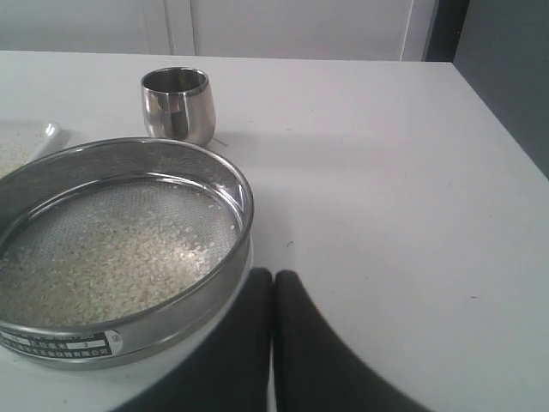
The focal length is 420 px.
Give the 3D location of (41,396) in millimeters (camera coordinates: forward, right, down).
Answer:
(258, -141, 127)

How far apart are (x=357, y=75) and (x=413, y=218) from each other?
1.147ft

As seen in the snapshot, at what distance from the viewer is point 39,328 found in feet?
0.795

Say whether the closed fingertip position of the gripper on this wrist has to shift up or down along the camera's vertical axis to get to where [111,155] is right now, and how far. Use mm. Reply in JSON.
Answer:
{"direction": "up", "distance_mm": 63}

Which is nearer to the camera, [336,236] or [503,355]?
[503,355]

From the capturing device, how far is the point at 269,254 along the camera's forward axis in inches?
13.95

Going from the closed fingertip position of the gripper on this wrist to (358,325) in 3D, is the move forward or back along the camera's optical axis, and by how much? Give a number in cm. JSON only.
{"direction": "forward", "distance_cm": 17.9}

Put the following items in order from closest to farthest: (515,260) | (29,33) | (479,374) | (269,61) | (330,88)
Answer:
(479,374), (515,260), (330,88), (269,61), (29,33)

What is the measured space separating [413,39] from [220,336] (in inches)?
45.96

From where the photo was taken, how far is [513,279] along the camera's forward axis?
1.101 ft

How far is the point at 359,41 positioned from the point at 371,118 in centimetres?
64.3

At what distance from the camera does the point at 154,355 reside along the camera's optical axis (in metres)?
0.280

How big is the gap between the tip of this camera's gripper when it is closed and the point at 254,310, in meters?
0.029

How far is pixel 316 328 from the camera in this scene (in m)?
0.085

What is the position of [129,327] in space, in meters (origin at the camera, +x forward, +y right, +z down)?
(0.252, -0.085, 0.083)

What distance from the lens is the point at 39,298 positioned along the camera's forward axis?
310 millimetres

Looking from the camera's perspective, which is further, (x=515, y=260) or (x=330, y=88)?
(x=330, y=88)

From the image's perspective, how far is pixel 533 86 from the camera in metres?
0.675

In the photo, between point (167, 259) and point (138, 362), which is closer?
point (138, 362)

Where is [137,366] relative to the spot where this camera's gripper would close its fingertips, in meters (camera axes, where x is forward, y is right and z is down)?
(0.155, -0.087, 0.083)

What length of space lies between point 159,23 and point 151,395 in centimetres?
120.2

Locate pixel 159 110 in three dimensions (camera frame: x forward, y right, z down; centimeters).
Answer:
(42.8, -11.5, -7.8)

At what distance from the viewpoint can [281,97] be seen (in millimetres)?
604

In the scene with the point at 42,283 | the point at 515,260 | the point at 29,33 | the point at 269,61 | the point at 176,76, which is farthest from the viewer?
the point at 29,33

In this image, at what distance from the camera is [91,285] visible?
321mm

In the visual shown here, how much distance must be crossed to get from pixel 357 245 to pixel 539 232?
16.5 cm

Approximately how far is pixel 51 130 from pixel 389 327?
1.414 ft
